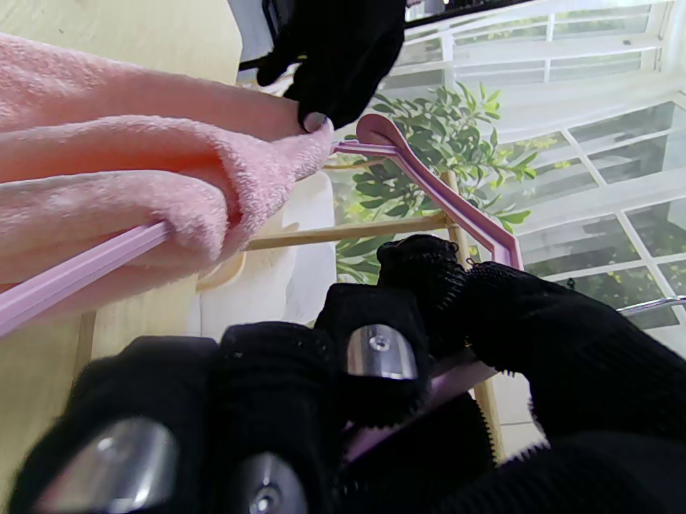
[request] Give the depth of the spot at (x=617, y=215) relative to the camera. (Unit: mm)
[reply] around 532mm
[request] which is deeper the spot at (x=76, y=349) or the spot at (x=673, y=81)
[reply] the spot at (x=673, y=81)
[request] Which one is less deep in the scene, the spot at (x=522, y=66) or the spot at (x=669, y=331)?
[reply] the spot at (x=669, y=331)
